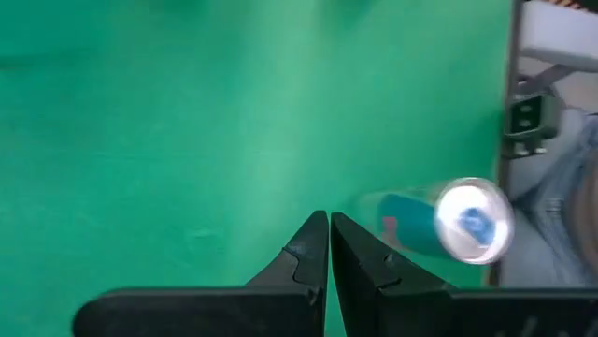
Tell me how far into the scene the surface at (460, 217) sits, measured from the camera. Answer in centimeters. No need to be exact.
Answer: 18
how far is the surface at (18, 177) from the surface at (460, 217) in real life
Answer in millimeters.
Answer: 317
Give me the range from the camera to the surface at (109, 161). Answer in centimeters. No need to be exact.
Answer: 25
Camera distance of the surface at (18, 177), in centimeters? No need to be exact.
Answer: 23
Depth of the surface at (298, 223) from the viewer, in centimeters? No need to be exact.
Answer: 29
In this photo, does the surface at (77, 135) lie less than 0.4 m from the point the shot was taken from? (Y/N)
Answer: Y
